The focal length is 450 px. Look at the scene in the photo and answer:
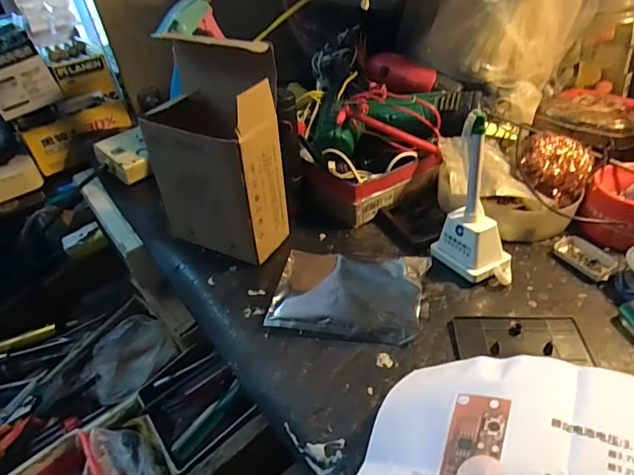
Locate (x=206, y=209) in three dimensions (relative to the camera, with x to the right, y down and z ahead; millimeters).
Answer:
(-102, -26, 420)

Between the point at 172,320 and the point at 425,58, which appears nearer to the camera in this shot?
the point at 172,320

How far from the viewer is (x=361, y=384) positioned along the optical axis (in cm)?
33.0

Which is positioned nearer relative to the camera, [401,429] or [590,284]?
[401,429]

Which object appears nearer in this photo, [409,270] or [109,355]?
[409,270]

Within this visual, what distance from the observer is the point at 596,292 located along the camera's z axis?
38.0 cm

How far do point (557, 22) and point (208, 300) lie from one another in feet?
1.524

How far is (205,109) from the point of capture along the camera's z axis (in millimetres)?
411

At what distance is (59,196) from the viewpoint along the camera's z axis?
628mm

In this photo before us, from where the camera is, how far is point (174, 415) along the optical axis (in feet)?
1.430

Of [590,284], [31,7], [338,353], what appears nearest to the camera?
[338,353]

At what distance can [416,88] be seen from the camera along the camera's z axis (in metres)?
0.513

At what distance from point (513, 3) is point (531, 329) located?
1.080 feet

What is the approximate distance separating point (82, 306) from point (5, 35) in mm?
377

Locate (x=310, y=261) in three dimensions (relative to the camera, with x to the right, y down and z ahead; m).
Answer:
(-0.006, 0.022, 0.426)

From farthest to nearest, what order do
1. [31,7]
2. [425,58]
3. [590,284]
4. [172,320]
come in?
[31,7] → [425,58] → [172,320] → [590,284]

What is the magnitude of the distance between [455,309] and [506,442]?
0.157 meters

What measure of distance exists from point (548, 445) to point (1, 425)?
51.7 cm

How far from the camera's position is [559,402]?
0.750ft

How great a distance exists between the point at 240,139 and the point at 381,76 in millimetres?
246

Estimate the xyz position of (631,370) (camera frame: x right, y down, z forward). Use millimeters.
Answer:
(225, 95, 324)

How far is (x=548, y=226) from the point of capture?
0.423m

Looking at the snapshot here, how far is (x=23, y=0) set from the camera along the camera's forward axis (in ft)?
6.718
